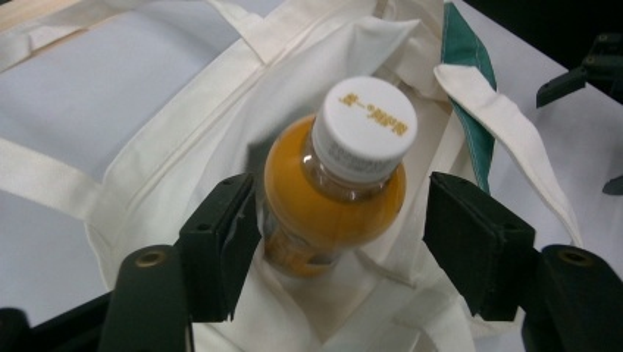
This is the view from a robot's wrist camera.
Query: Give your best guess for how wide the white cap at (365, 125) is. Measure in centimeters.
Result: Something like 2.7 centimeters.
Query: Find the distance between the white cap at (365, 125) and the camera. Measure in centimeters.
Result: I'd estimate 9.2 centimeters.
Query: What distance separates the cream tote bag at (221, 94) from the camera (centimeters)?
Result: 24.5 centimeters or so.
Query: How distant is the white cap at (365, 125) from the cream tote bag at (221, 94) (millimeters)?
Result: I get 182 millimeters.
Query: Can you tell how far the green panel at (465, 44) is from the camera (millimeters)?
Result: Looks like 222 millimeters.
